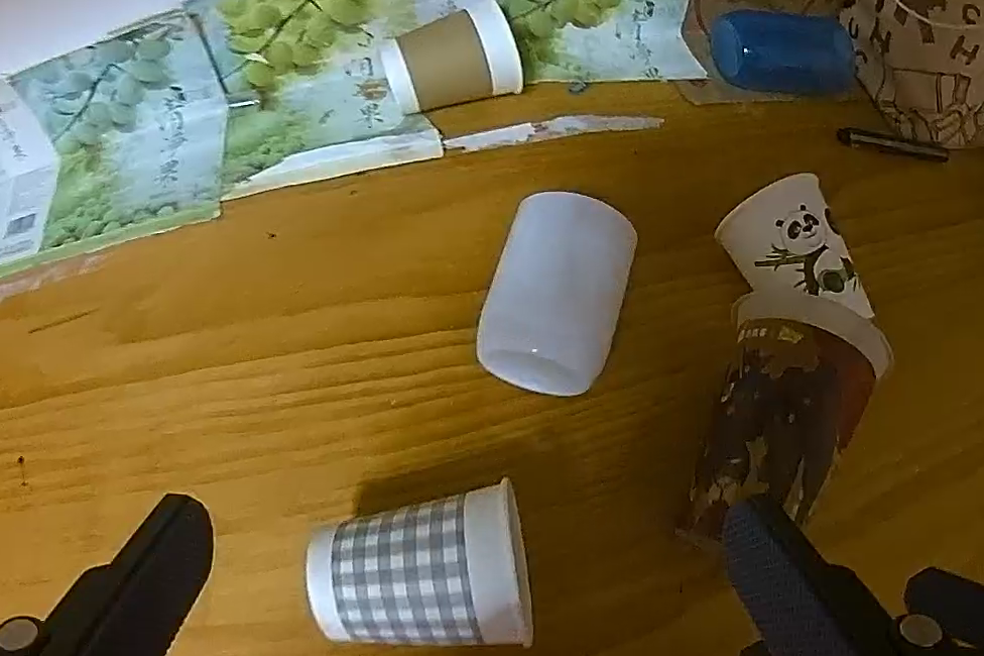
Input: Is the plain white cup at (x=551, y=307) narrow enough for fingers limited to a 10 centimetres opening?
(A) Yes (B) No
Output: (A) Yes
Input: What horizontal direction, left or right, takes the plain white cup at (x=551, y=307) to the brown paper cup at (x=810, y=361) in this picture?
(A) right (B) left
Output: (A) right
